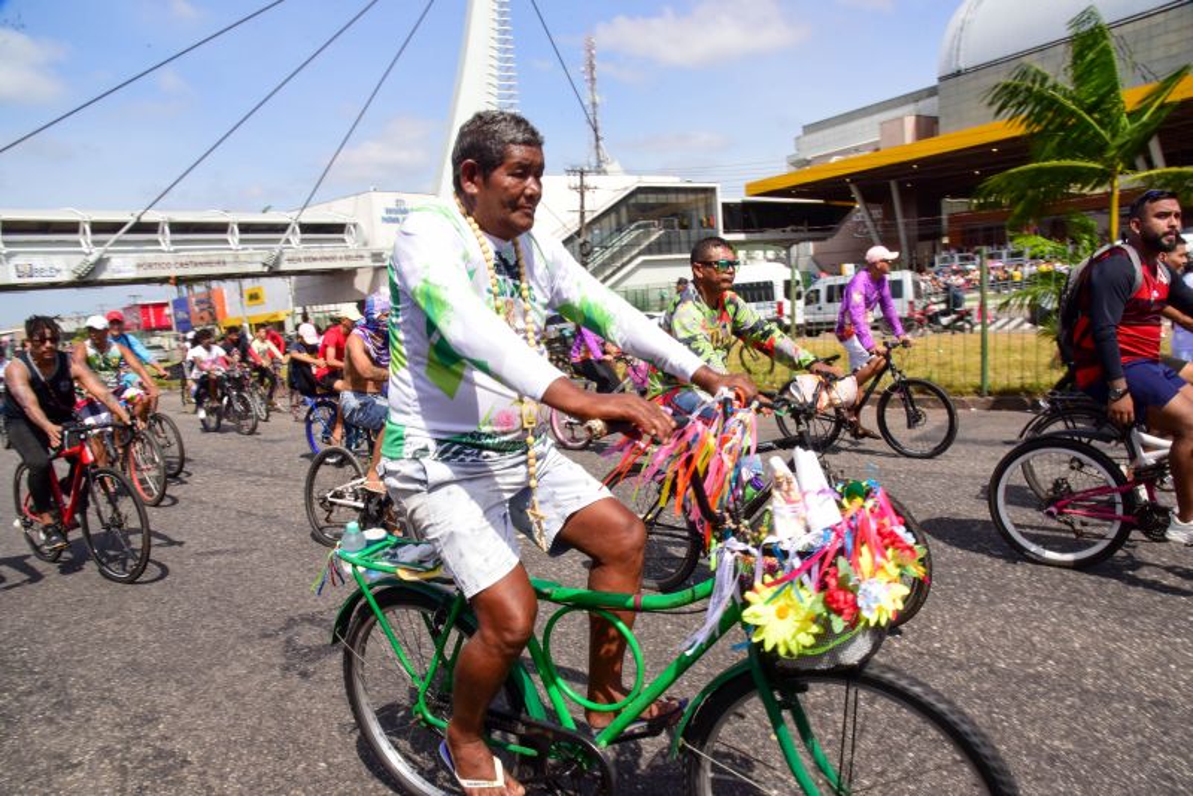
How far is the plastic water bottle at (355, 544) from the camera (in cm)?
269.8
